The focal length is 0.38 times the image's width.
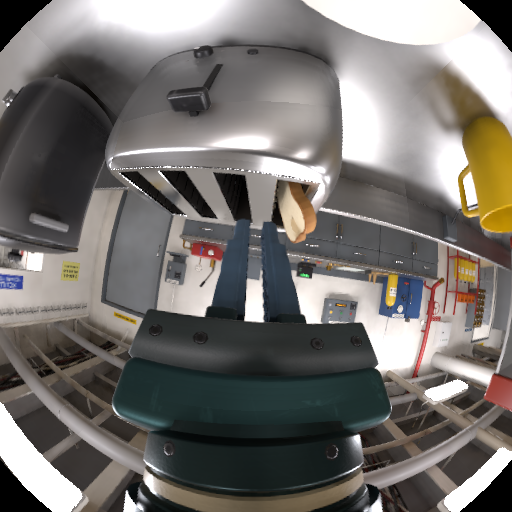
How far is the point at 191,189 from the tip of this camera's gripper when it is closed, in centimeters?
16.3

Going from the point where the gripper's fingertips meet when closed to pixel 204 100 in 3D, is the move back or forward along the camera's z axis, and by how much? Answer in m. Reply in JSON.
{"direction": "back", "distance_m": 0.055}

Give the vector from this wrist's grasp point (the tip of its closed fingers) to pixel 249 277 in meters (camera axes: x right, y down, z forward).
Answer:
(-0.082, 0.294, 2.313)

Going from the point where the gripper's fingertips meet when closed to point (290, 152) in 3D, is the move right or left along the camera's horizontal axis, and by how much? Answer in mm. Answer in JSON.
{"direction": "right", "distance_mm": 27}

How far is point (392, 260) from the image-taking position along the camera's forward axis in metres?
1.90

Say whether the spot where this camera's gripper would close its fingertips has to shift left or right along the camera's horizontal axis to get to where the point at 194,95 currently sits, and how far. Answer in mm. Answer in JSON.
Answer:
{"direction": "left", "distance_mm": 45}

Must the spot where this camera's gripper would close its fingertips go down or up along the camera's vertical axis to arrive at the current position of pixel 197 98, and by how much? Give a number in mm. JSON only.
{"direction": "up", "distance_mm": 94}

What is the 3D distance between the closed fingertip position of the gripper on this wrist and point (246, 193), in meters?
0.20

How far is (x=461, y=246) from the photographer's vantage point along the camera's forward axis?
1.331 ft

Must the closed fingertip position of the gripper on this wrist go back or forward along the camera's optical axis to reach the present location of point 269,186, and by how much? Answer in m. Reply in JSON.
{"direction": "forward", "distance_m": 0.021}

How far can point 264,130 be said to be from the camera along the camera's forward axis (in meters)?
0.13

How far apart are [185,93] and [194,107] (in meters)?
0.01

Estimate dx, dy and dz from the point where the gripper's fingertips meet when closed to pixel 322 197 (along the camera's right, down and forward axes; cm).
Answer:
(6.9, -3.8, 2.4)

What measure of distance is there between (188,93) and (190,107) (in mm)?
14

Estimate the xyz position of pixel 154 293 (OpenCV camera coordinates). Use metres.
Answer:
(-1.523, 0.563, 2.654)

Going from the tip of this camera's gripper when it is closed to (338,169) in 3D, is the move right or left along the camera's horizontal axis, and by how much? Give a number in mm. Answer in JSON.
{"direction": "right", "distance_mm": 77}

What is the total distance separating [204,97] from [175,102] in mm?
25

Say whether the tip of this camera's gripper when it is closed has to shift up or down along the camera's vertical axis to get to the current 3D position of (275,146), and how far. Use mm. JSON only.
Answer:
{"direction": "up", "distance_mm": 61}

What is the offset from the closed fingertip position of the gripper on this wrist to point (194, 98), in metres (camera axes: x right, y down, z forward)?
(-0.045, -0.094, -0.058)

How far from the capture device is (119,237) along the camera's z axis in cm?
278.2
